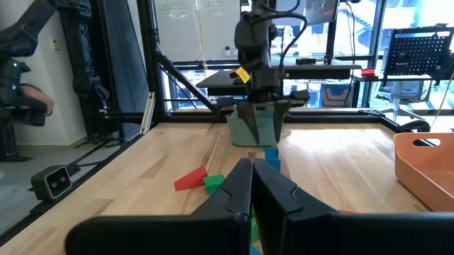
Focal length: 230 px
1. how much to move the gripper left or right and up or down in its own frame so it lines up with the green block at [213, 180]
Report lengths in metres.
Left by 0.042 metres and down by 0.175 metres
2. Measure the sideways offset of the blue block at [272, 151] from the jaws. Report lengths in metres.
Right by 0.075 metres
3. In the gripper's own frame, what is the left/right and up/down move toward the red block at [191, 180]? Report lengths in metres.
Left by 0.084 metres and down by 0.185 metres
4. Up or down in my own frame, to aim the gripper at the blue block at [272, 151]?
Down
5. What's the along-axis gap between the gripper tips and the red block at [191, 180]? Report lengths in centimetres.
26.9 centimetres
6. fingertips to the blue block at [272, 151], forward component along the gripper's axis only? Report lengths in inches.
13.7 inches
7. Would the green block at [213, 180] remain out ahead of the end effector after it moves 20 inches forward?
No
